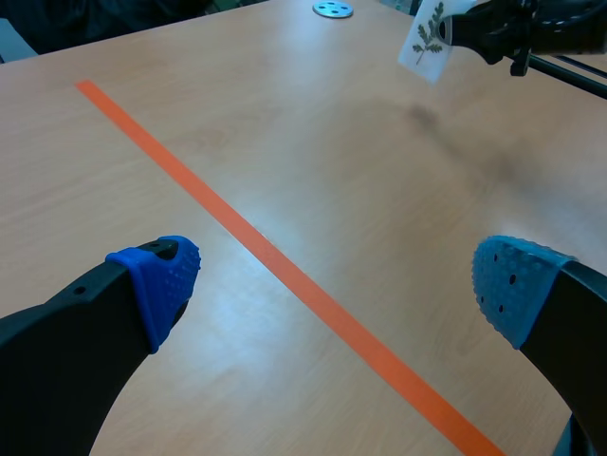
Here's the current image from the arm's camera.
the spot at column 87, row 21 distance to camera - 674 mm
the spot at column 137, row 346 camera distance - 90 mm
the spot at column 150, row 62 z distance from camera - 468 mm
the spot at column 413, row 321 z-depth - 283 mm
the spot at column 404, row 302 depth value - 293 mm
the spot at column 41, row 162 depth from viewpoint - 347 mm
